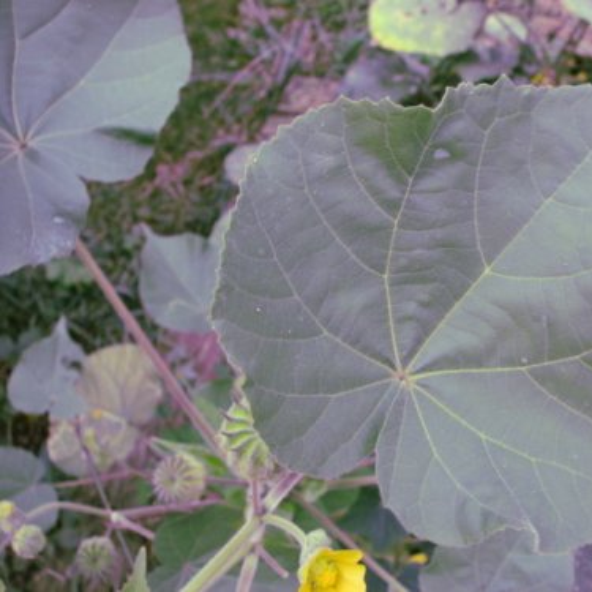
| shallower of point 169,67 and point 360,381 | point 360,381 |
| the round seed pod at 179,479 vs point 556,209 farther | the round seed pod at 179,479 |
| camera range to the hairy plant stem at 147,348 | 408 mm |
| point 98,3 range from camera | 382 mm |
| distance from the round seed pod at 179,479 to the hairy plant stem at 147,348 | 44 mm |
